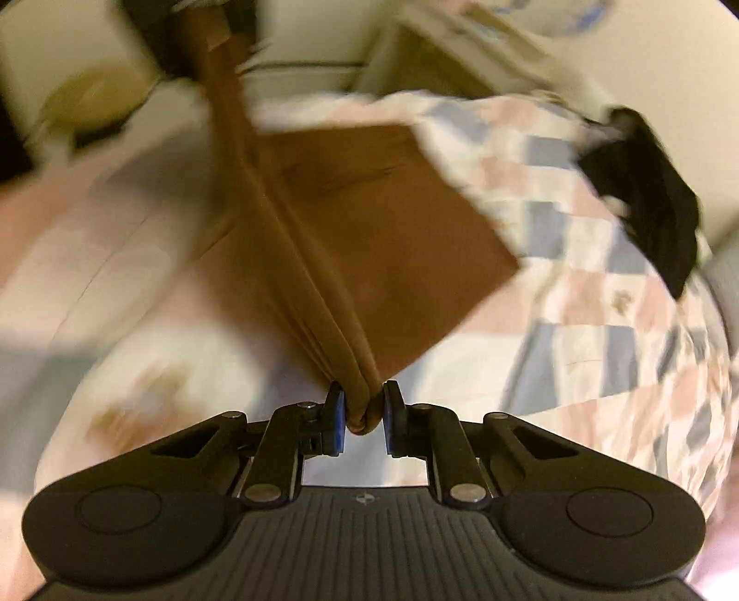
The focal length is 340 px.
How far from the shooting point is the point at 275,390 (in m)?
0.22

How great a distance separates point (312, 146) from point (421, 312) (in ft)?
0.66

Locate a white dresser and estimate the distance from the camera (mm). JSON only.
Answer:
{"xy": [453, 50], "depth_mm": 970}

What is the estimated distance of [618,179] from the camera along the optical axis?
60.1cm

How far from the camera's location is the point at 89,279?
7.31 inches

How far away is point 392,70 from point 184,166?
1557 millimetres

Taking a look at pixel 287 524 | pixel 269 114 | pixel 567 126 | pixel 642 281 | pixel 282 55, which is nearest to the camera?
pixel 287 524

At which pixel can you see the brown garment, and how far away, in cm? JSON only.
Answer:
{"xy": [369, 241], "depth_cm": 30.5}

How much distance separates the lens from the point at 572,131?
0.70 metres

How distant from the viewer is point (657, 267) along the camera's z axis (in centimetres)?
59.2

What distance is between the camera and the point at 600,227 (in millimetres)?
586

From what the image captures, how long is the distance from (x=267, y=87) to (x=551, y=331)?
1.47 m

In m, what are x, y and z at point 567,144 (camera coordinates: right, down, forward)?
(0.486, -0.417, 0.668)

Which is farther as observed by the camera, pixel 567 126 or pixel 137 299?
pixel 567 126

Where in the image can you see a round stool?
(87, 96)

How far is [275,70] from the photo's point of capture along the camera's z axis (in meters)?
1.17

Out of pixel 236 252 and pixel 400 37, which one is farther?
pixel 400 37

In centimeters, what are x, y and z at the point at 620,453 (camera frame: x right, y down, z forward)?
(40.6, 22.5, 41.3)

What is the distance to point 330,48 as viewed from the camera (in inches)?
47.57

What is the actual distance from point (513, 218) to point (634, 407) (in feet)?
1.32
